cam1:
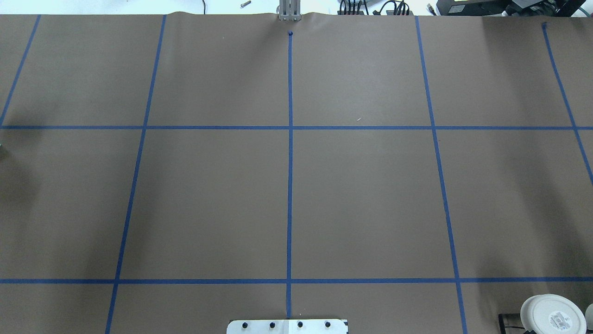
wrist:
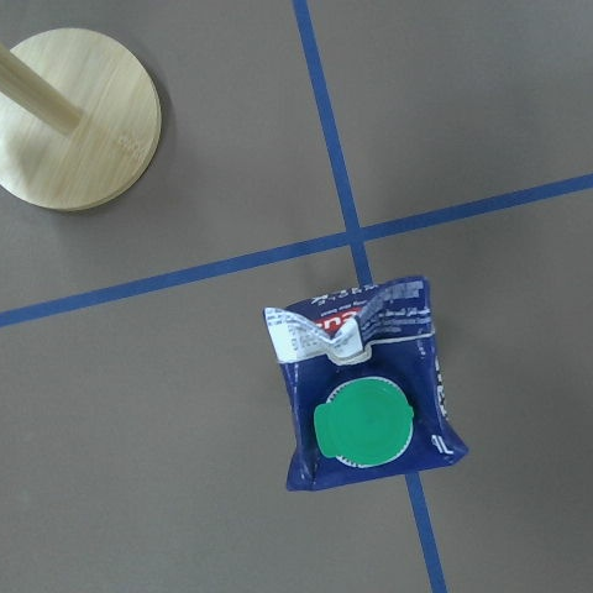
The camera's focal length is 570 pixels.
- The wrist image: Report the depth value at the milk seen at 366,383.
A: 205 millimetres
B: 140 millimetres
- A: 205 millimetres
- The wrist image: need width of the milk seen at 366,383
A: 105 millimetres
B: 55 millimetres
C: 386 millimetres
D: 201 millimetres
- B: 55 millimetres
